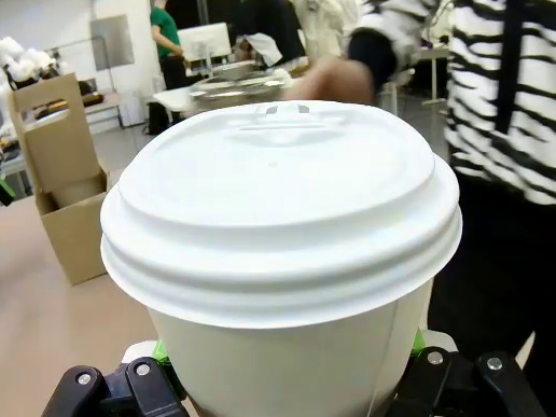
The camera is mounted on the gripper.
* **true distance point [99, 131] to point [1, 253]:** 562.2 cm
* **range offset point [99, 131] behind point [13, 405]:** 522.8 cm
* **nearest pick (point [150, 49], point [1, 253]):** point [1, 253]
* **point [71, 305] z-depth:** 36.7 cm
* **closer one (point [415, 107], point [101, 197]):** point [101, 197]
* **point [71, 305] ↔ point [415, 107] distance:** 523.4 cm
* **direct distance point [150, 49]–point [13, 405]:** 660.1 cm
